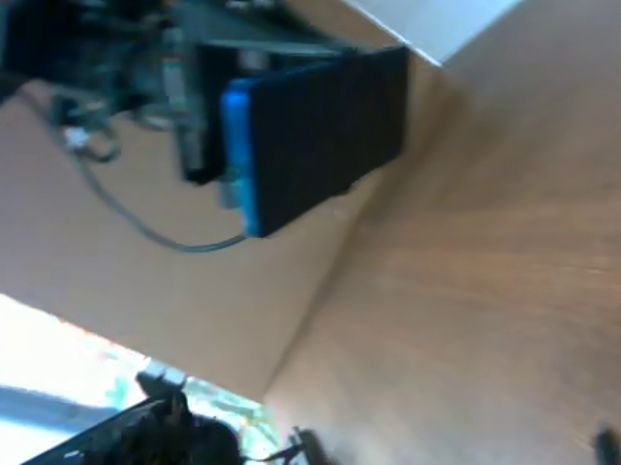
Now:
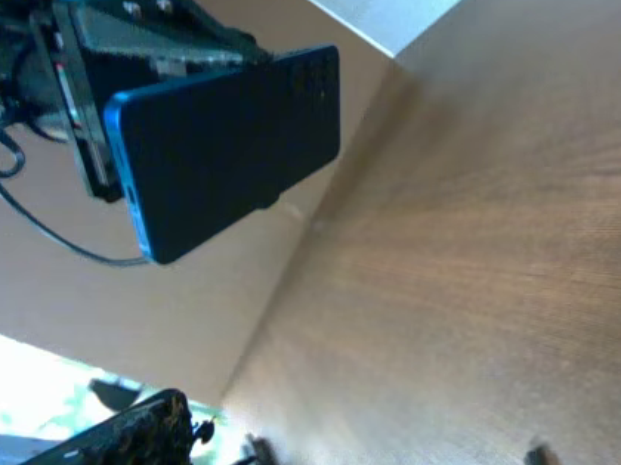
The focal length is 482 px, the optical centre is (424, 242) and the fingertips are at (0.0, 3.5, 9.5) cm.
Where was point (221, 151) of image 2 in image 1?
[313, 136]
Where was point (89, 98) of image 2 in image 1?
[197, 87]
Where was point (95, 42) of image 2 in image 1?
[210, 35]
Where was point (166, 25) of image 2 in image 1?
[265, 22]
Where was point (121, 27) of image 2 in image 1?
[233, 22]
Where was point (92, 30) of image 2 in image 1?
[209, 24]
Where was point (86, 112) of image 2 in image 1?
[191, 101]
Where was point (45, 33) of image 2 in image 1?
[161, 24]
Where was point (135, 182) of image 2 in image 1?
[250, 157]
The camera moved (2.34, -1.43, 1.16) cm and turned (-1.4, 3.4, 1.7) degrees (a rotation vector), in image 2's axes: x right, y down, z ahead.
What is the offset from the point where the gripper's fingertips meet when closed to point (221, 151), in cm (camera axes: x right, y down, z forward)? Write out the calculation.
In image 1: (313, 136)
Lens distortion: small
With the camera's turn undone = (313, 136) rotated by (1.4, -3.4, -1.7) degrees = (278, 126)
Shift in x = 278 - 221 = 57 px
Pixels from centre = 278 - 424 = -146 px
Depth = (focal length · move right - pixels from centre · move ahead) / shift = (482 · 2.34 - (-146) · 1.16) / 57 = (1127.88 - (-169.36)) / 57 = 1297.24 / 57 = 22.8 cm
Right of the camera = (x - centre x) · depth / focal length = (221 - 424) · 22.8 / 482 = -9.6 cm
Down from the camera = (y - centre y) · depth / focal length = (151 - 242) · 22.8 / 482 = -4.3 cm
Offset = (right, down, depth) - fingertips = (-9.6, -4.3, 22.8) - (0.0, 3.5, 9.5) = (-9.6, -7.8, 13.3) cm
Between the fingers? no
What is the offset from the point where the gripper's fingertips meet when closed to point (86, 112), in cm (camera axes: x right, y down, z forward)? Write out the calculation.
In image 1: (191, 101)
Lens distortion: small
With the camera's turn undone = (191, 101) rotated by (1.4, -3.4, -1.7) degrees = (148, 91)
Shift in x = 148 - 86 = 62 px
Pixels from centre = 148 - 424 = -276 px
Depth = (focal length · move right - pixels from centre · move ahead) / shift = (482 · 2.34 - (-276) · 1.16) / 62 = (1127.88 - (-320.16)) / 62 = 1448.04 / 62 = 23.4 cm
Right of the camera ≈ -16.6 cm
Down from the camera ≈ -6.4 cm
Offset = (right, down, depth) - fingertips = (-16.6, -6.4, 23.4) - (0.0, 3.5, 9.5) = (-16.6, -9.9, 13.9) cm
Between the fingers? no
